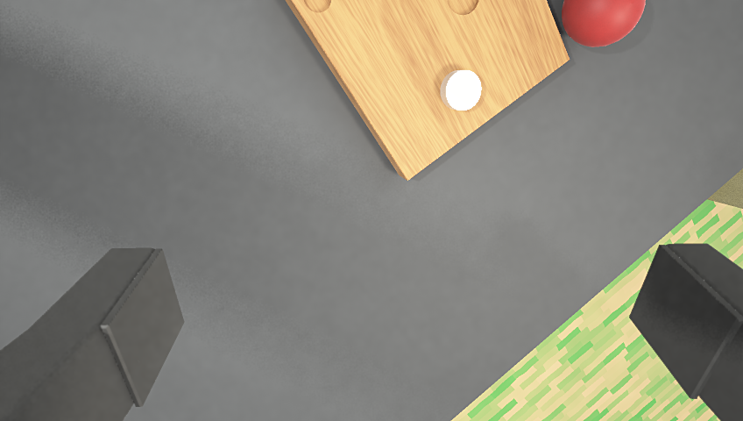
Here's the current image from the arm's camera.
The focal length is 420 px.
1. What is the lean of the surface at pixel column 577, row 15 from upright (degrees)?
12
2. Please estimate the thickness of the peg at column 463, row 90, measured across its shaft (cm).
3
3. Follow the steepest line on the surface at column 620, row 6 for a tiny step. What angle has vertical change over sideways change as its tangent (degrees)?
19
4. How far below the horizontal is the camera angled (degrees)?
67
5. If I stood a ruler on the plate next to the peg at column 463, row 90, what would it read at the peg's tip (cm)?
1
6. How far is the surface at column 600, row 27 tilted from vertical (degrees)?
39
